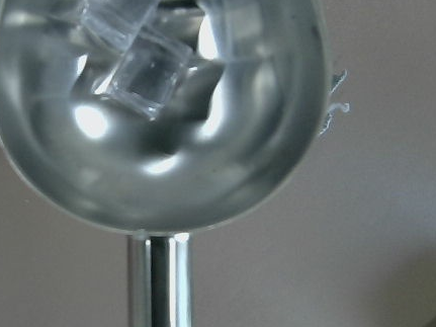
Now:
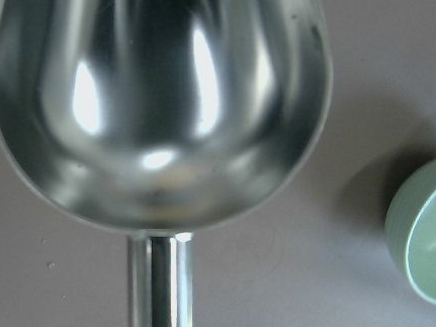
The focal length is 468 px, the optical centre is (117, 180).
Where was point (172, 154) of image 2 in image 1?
moved
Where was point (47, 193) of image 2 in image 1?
moved
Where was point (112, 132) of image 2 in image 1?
moved
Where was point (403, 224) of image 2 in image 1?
out of view
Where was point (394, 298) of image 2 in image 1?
out of view
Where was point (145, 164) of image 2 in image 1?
moved
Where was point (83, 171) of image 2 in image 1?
moved
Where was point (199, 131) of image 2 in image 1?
moved
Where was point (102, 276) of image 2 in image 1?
out of view
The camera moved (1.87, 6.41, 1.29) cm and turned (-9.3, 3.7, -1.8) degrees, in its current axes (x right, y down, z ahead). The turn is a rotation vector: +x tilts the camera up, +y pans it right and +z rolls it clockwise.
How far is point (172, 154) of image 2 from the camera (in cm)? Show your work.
Match in image 1: it moved, so can't triangulate
Depth ≈ 11.6 cm
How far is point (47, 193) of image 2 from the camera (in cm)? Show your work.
Match in image 1: it moved, so can't triangulate
Depth ≈ 12.9 cm
